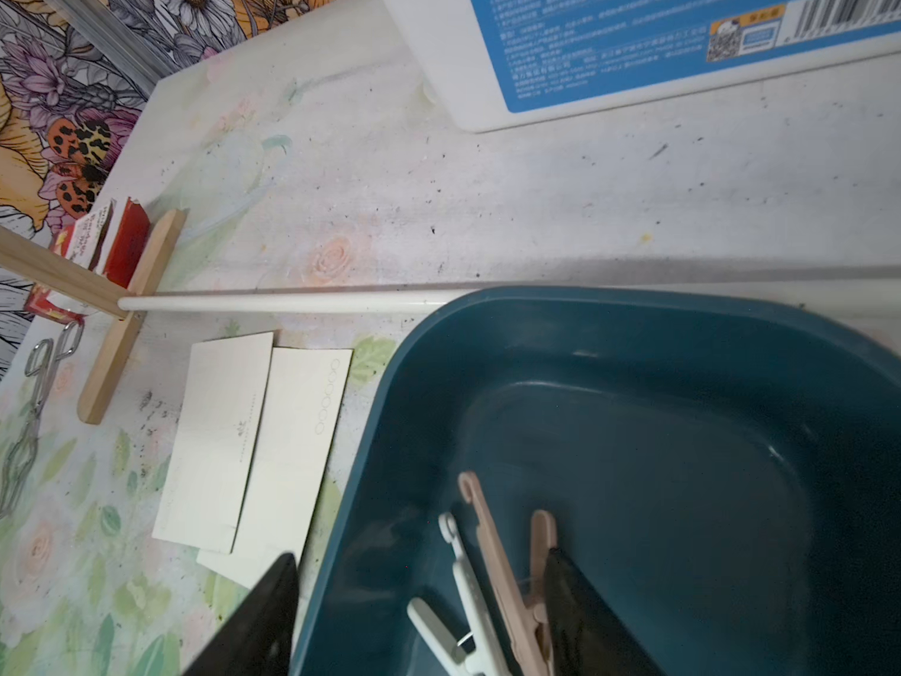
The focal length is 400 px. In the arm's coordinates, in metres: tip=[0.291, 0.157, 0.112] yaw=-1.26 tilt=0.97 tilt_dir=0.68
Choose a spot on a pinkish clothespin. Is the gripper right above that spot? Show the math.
Pinkish clothespin: at (499, 561)
Where the gripper would land: (526, 550)
Offset right in the image ≈ -0.006 m
Offset up in the image ≈ -0.003 m
Image right, in the arm's axes = (cos(yaw), sin(yaw)) = (cos(-1.26), sin(-1.26)) = (0.306, -0.952)
Image up, in the arm's axes = (-sin(yaw), cos(yaw)) = (0.952, 0.306)
Move = offset right × image right + offset up × image up = -0.006 × (0.306, -0.952) + (-0.003) × (0.952, 0.306) = (-0.005, 0.005) m
Target = tip + move = (0.291, 0.157) + (-0.005, 0.005) = (0.286, 0.162) m
Distance to move = √((-0.005)² + 0.005²) = 0.007 m
Lined up (within 0.02 m)? 0.007 < 0.02, so yes
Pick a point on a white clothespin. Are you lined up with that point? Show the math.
White clothespin: at (474, 611)
Where the gripper would land: (526, 550)
Offset right in the image ≈ -0.021 m
Offset up in the image ≈ -0.022 m
Image right, in the arm's axes = (cos(yaw), sin(yaw)) = (cos(-1.26), sin(-1.26)) = (0.306, -0.952)
Image up, in the arm's axes = (-sin(yaw), cos(yaw)) = (0.952, 0.306)
Move = offset right × image right + offset up × image up = -0.021 × (0.306, -0.952) + (-0.022) × (0.952, 0.306) = (-0.027, 0.013) m
Target = tip + move = (0.291, 0.157) + (-0.027, 0.013) = (0.264, 0.170) m
Distance to move = √((-0.027)² + 0.013²) = 0.030 m
Lined up (within 0.02 m)? 0.030 ≥ 0.02, so no
